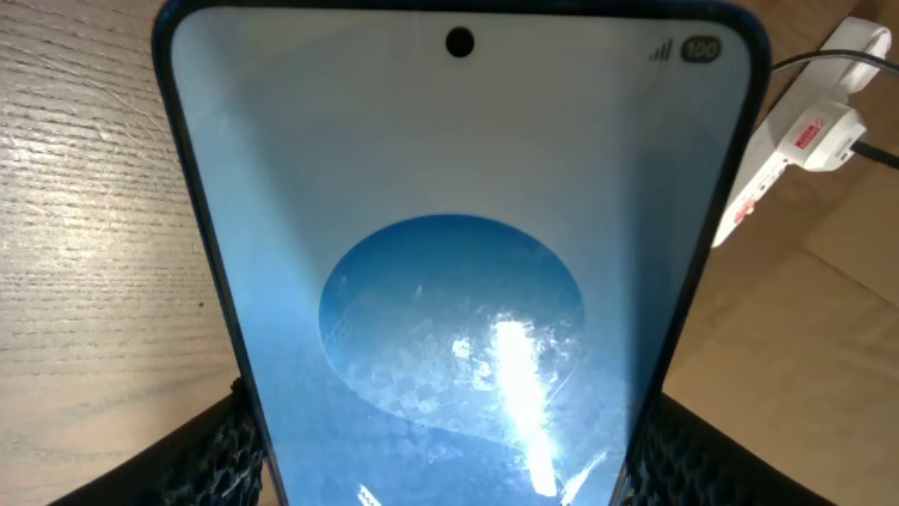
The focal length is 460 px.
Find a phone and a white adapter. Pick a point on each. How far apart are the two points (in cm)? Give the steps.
Phone: pixel (460, 156), depth ≈ 6.7 cm
White adapter: pixel (809, 128), depth ≈ 34.7 cm
Gap across the image ≈ 28.5 cm
Depth gap = 34.7 - 6.7 = 28.0 cm
Distance = √(gap across the image² + depth gap²) = √(28.5² + 28.0²) = 40.0 cm
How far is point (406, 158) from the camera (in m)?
0.067
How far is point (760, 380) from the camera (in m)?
0.772
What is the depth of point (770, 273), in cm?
76.3
